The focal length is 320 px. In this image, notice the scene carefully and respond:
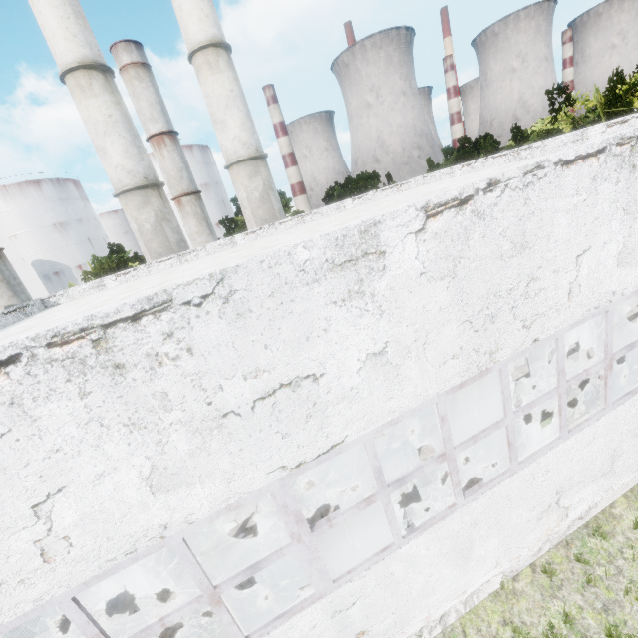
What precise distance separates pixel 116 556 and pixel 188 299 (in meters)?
3.16

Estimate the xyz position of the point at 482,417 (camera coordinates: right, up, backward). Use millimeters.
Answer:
(5647, -3381, -10984)

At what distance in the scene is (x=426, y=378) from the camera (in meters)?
4.71

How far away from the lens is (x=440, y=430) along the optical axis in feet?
17.1

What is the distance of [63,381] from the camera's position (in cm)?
313

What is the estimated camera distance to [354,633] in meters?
5.46

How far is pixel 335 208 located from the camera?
22.3 m

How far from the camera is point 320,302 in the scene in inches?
152

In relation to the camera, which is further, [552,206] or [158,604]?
[158,604]

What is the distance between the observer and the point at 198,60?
18.8 m

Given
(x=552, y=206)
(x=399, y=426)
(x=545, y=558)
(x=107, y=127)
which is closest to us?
(x=552, y=206)

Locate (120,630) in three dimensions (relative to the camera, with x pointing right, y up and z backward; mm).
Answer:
(-4992, -7820, -8008)

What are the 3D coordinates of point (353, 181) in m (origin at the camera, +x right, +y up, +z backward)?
(3.33, 13.29, -30.92)

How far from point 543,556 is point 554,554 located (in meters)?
0.23

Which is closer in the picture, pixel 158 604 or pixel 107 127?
pixel 158 604

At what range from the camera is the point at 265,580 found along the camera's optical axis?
26.6ft

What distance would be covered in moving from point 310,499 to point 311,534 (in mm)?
5775

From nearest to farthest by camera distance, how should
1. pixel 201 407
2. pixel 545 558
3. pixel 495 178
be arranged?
pixel 201 407
pixel 495 178
pixel 545 558

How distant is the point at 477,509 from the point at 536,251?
465 cm

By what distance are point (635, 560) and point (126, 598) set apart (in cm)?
1221

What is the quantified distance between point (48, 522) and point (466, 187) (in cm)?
624

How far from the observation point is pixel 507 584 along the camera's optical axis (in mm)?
6582

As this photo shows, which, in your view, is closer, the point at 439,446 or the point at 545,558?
the point at 545,558
